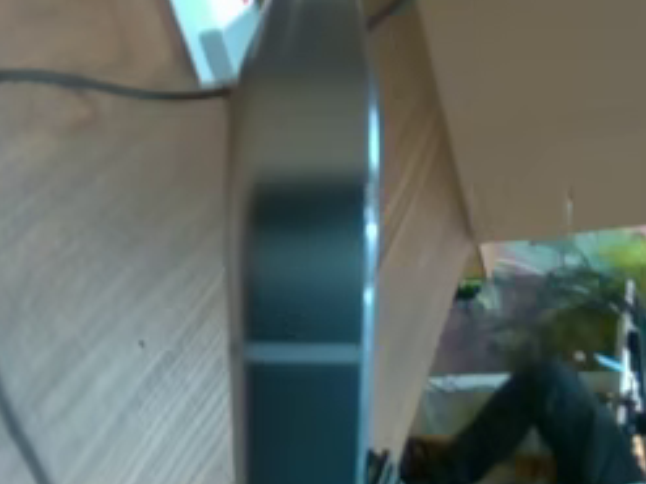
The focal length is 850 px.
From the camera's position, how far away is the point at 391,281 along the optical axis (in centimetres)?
72.0

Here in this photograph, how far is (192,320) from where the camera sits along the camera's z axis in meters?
0.448

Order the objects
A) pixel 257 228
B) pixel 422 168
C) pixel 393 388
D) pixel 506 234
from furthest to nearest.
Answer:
pixel 506 234 → pixel 422 168 → pixel 393 388 → pixel 257 228

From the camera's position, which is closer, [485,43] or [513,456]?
[485,43]

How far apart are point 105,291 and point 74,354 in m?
0.035

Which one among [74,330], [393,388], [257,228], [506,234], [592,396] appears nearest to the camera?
[257,228]

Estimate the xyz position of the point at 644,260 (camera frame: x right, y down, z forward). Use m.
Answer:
(0.923, 0.053, 2.449)

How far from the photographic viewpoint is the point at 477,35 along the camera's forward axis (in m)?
0.825

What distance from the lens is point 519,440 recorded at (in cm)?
176.0

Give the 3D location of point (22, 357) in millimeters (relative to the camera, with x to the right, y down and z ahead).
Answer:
(-121, 46, 339)

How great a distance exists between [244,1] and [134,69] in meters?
0.087

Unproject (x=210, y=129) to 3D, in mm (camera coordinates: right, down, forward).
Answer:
(-63, -63, 478)

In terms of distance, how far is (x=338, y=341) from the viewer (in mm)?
56

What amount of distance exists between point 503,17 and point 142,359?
21.55 inches

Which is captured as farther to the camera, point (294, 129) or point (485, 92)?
point (485, 92)

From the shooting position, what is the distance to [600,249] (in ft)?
8.135

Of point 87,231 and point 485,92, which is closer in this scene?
point 87,231

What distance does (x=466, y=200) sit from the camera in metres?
0.931

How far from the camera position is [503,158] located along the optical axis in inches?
35.03

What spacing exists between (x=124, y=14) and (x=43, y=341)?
0.168 metres

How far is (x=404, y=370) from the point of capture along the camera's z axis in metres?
0.733

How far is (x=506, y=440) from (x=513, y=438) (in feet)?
0.056

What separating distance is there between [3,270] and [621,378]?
6.622 feet
